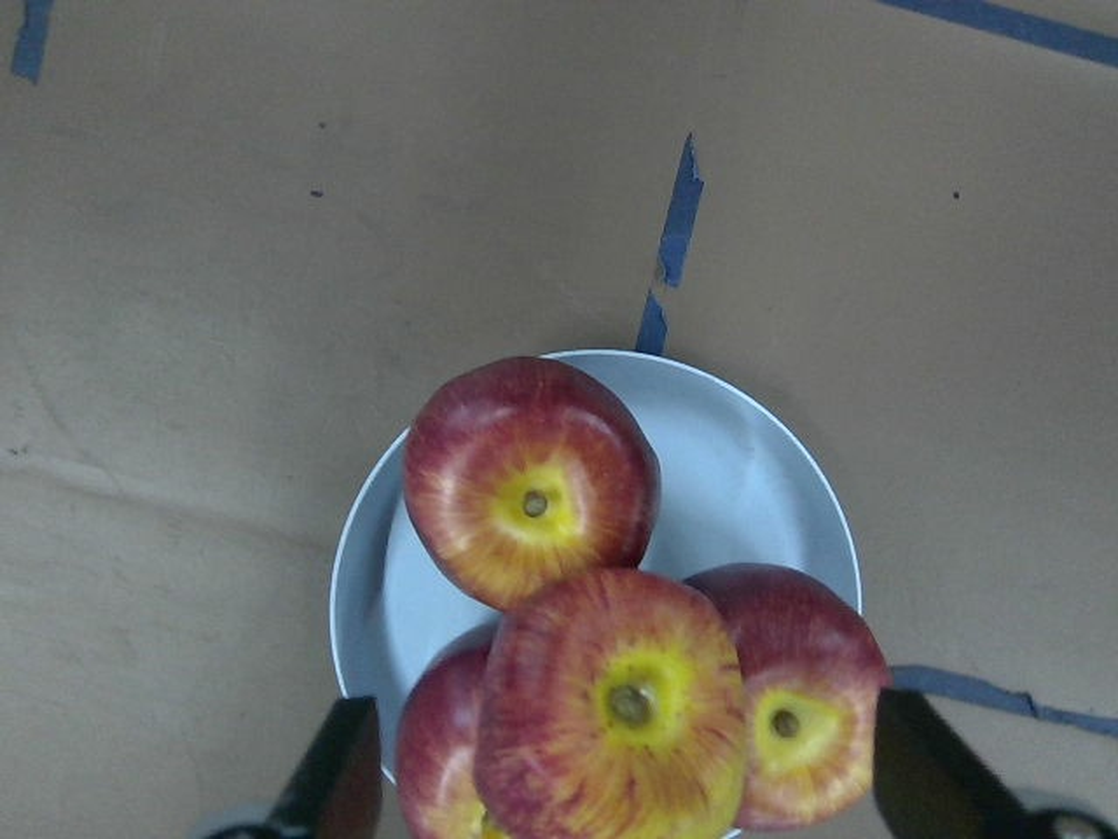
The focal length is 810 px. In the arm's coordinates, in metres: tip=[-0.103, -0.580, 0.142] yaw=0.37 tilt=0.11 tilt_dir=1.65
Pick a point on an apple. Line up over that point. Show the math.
Apple: pixel (612, 707)
Spot straight below the gripper: (616, 690)
Offset right in the picture ≈ -0.001 m
Offset up in the picture ≈ -0.004 m
Picture right, in the arm's axes = (cos(yaw), sin(yaw)) = (cos(0.37), sin(0.37)) = (0.932, 0.362)
Picture up, in the arm's axes = (-sin(yaw), cos(yaw)) = (-0.362, 0.932)
Move = offset right * picture right + offset up * picture up = -0.001 * (0.932, 0.362) + (-0.004) * (-0.362, 0.932) = (0.001, -0.004) m
Goal = tip + move = (-0.103, -0.580) + (0.001, -0.004) = (-0.102, -0.584) m
Distance to move = sqrt(0.001^2 + (-0.004)^2) = 0.004 m
Lined up to begin with (within 0.02 m)? 0.004 < 0.02, so yes
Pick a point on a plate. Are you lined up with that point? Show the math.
Plate: pixel (752, 472)
Spot straight below the gripper: (616, 690)
Offset right in the picture ≈ 0.058 m
Offset up in the picture ≈ 0.039 m
Picture right, in the arm's axes = (cos(yaw), sin(yaw)) = (cos(0.37), sin(0.37)) = (0.932, 0.362)
Picture up, in the arm's axes = (-sin(yaw), cos(yaw)) = (-0.362, 0.932)
Move = offset right * picture right + offset up * picture up = 0.058 * (0.932, 0.362) + 0.039 * (-0.362, 0.932) = (0.040, 0.057) m
Goal = tip + move = (-0.103, -0.580) + (0.040, 0.057) = (-0.063, -0.523) m
Distance to move = sqrt(0.040^2 + 0.057^2) = 0.070 m
Lined up (within 0.02 m)? 0.070 >= 0.02, so no
